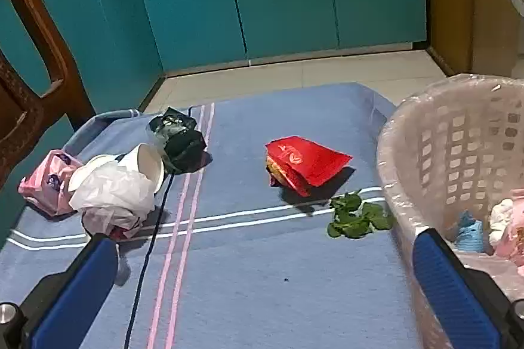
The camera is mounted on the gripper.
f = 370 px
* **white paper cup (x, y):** (x=145, y=163)
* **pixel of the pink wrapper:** (x=45, y=183)
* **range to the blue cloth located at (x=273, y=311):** 231 mm
